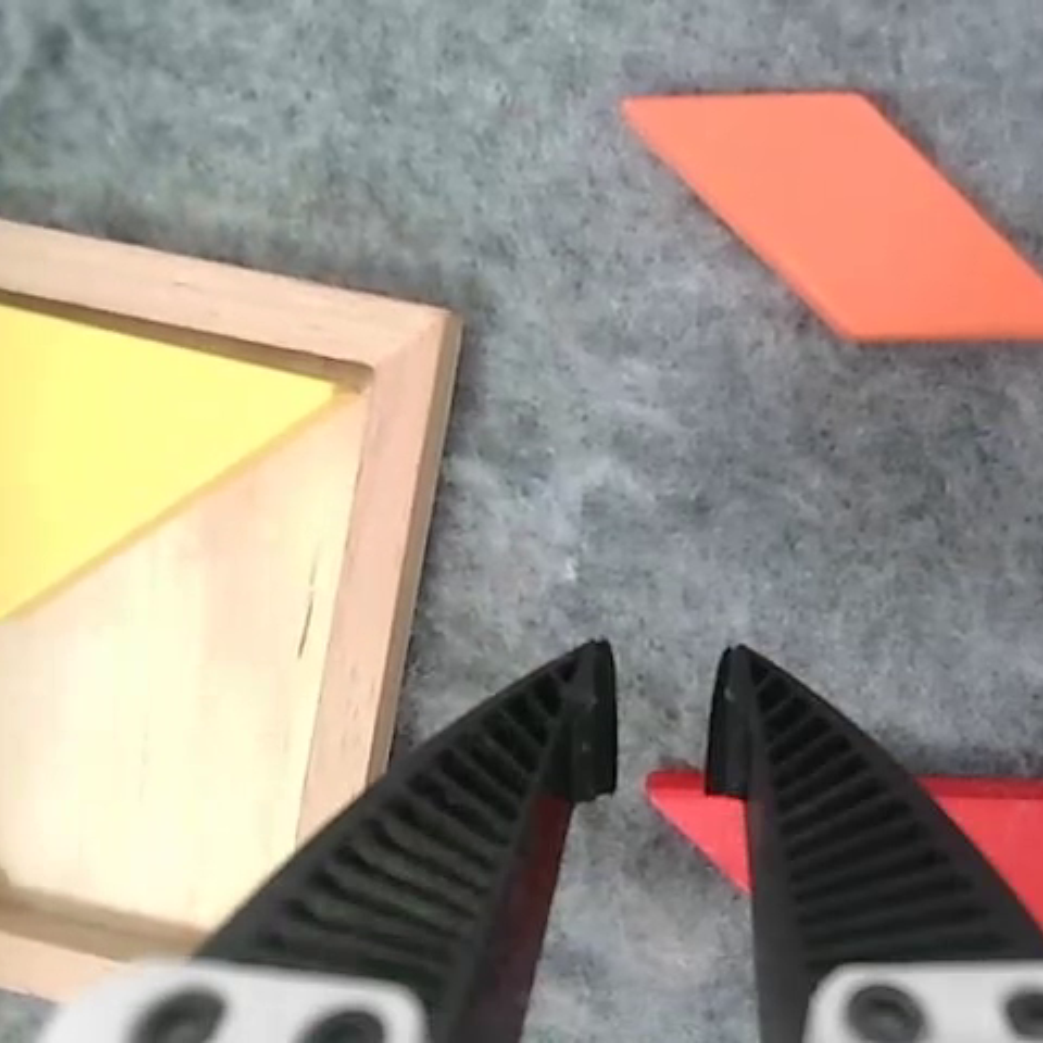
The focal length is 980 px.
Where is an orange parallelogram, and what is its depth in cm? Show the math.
Pixel: (855, 218)
Endpoints: (789, 283), (921, 151)
Size in pixels = √((921 - 789)² + (283 - 151)²) = 187 px
True size ≈ 2.6 cm
Distance from the camera = focal length · true size / size in pixels = 980 · 2.6 / 187 = 13.6 cm
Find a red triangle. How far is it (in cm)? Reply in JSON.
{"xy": [1018, 850], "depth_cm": 15.0}
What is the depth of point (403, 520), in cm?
15.1
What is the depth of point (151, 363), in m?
0.151
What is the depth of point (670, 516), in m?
0.155
